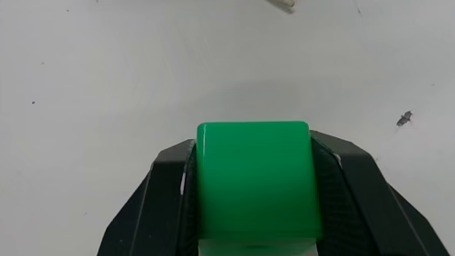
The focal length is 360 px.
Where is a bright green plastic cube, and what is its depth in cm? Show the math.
Location: (255, 178)
Edges: (199, 190), (316, 184)
Apparent span = sqrt((316 - 199)^2 + (190 - 184)^2) = 117 px
True span: about 2.6 cm
Distance from the camera = focal length * true span / apparent span = 360 * 2.6 / 117 = 8.0 cm
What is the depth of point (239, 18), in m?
0.139
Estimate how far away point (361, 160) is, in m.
0.071
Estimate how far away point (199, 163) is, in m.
0.082
